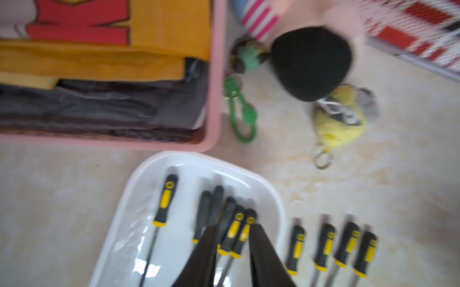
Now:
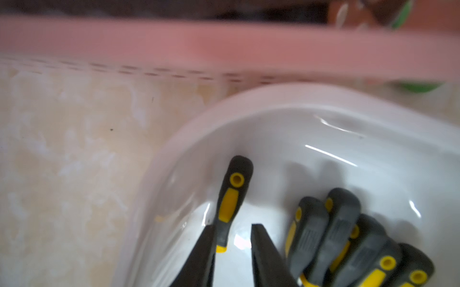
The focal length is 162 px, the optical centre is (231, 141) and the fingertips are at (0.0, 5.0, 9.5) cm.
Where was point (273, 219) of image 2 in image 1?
[192, 204]
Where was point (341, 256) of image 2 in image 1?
[219, 216]
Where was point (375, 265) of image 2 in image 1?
[234, 218]
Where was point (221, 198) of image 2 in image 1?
[161, 196]
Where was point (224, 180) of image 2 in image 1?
[163, 186]
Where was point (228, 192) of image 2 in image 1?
[165, 192]
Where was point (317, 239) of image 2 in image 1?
[207, 208]
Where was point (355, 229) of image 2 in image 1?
[225, 203]
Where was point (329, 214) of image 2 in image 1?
[211, 196]
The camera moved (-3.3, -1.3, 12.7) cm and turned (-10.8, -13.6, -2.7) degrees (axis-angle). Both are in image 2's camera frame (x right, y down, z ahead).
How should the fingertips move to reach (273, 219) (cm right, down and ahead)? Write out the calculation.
In image 1: (192, 204)
Lens distortion: small
Without the rotation = (192, 204) rotated by (10.8, 13.6, 2.7) degrees = (230, 169)
Parallax in y = 169 - 219 = -50 px
Pixels from centre = 169 - 141 = 28 px
Depth = (focal length * move down - pixels from centre * move ahead) / parallax = (162 * (-1.3) - 28 * 12.7) / (-50) = (-210.6 - 355.6) / (-50) = -566.2 / (-50) = 11.3 cm
Right of the camera ≈ 2.9 cm
Down from the camera ≈ 5.1 cm
Offset = (right, down, depth) - fingertips = (2.9, 5.1, 11.3) - (0.0, 5.0, 9.5) = (2.9, 0.1, 1.8) cm
Is that point where the fingertips would close? no
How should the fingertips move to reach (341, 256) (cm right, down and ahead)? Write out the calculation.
In image 1: (219, 216)
Lens distortion: small
Without the rotation = (219, 216) rotated by (10.8, 13.6, 2.7) degrees = (255, 182)
Parallax in x = 255 - 341 = -86 px
Pixels from centre = 255 - 231 = 24 px
Depth = (focal length * move right - pixels from centre * move ahead) / parallax = (162 * (-3.3) - 24 * 12.7) / (-86) = (-534.6 - 304.8) / (-86) = -839.4 / (-86) = 9.8 cm
Right of the camera ≈ 6.7 cm
Down from the camera ≈ 6.6 cm
Offset = (right, down, depth) - fingertips = (6.7, 6.6, 9.8) - (0.0, 5.0, 9.5) = (6.7, 1.6, 0.3) cm
Is that point where the fingertips would close? no
